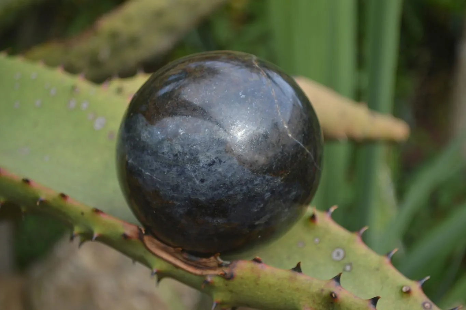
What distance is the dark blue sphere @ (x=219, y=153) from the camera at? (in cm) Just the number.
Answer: 17.9
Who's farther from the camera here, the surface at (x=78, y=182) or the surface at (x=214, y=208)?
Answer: surface at (x=78, y=182)
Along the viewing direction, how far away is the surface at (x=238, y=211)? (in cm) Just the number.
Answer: 18.3
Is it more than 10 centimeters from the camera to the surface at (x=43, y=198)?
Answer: Yep.
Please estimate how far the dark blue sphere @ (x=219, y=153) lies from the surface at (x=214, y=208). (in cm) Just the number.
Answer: 1.5
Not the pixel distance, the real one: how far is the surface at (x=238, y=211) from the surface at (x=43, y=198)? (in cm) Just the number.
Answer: 5.3
